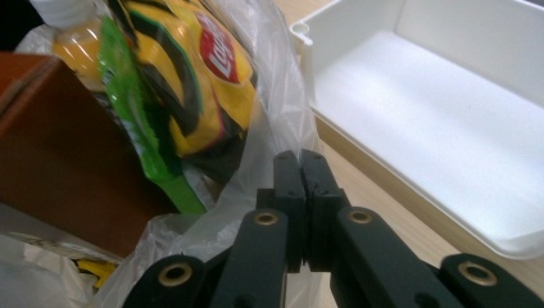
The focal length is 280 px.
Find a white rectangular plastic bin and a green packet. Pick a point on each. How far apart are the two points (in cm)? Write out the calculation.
White rectangular plastic bin: at (424, 67), depth ≈ 34.4 cm
Green packet: at (116, 73), depth ≈ 16.1 cm
Gap in the image plane ≈ 28.6 cm
Depth gap = 34.4 - 16.1 = 18.3 cm
Total distance = sqrt(gap in the image plane^2 + depth gap^2) = sqrt(28.6^2 + 18.3^2) = 34.0 cm
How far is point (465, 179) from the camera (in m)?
0.26
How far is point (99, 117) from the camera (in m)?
0.12
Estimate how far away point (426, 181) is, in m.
0.26
